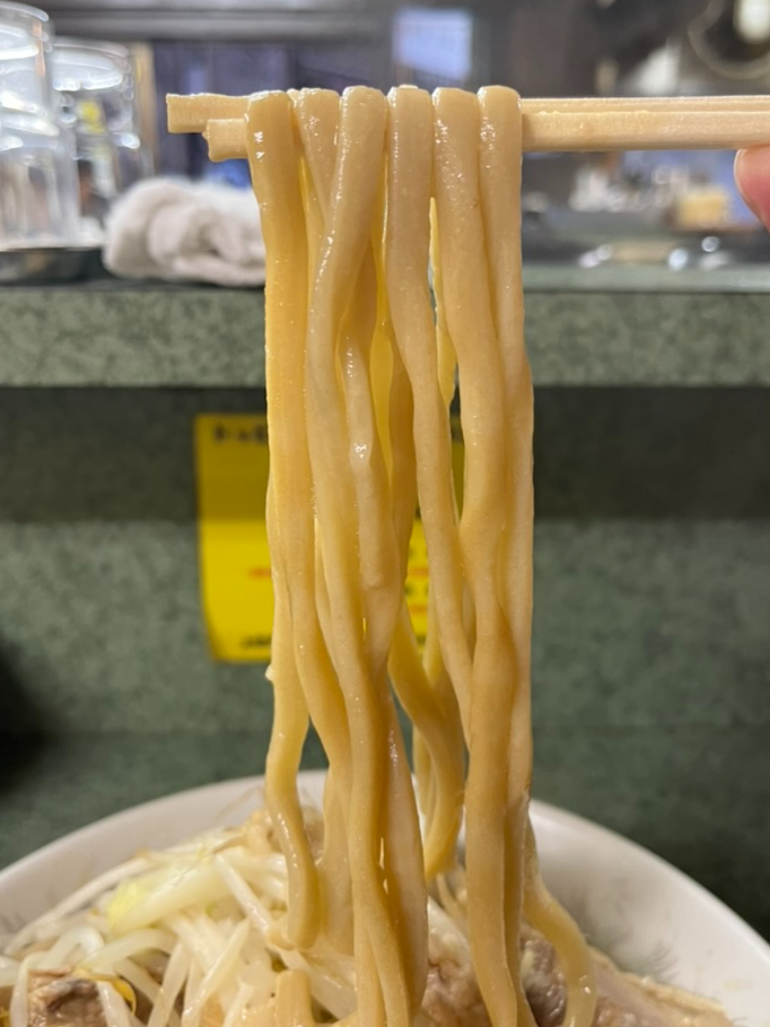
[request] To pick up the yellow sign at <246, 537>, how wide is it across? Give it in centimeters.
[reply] About 16.0 centimeters across.
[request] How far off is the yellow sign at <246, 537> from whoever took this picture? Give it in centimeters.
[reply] Maybe 70.8 centimeters.
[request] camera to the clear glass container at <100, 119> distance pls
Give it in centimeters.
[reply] Its depth is about 82.5 centimeters.
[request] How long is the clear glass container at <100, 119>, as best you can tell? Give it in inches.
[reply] I'd guess 4.3 inches.
